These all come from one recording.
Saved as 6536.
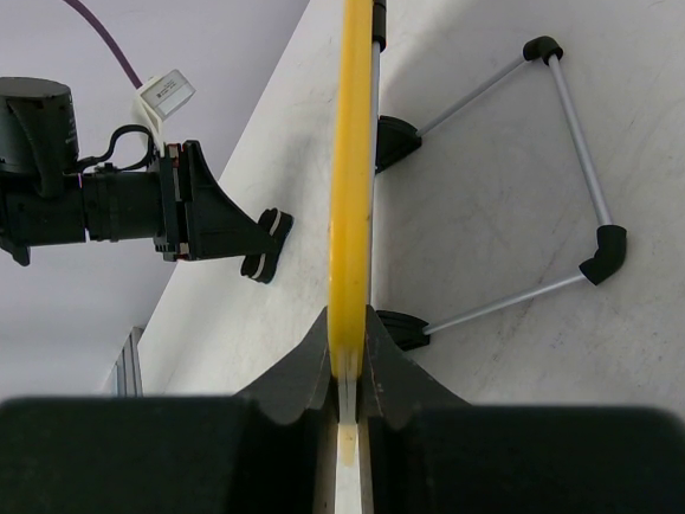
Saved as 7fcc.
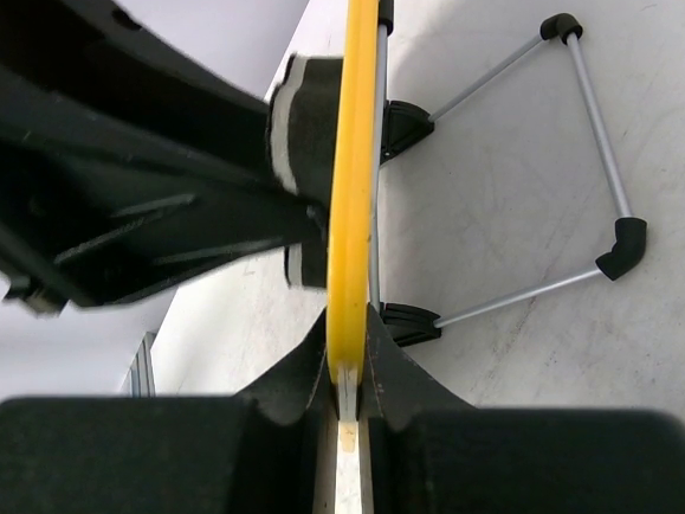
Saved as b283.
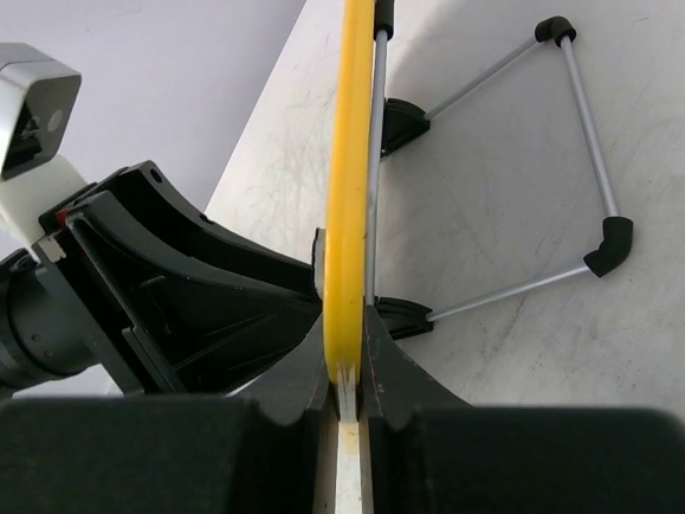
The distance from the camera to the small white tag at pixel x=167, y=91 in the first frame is 0.383 m.
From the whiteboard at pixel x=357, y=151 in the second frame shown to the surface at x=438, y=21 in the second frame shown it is 0.335 m.
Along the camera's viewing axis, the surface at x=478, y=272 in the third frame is 0.244 m out.
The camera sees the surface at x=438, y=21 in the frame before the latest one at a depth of 0.368 m.
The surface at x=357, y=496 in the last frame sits 0.262 m from the camera.
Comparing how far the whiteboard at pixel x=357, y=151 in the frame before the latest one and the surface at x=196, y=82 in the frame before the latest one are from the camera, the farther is the surface at x=196, y=82 in the frame before the latest one.
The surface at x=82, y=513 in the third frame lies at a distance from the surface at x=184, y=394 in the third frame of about 0.183 m.
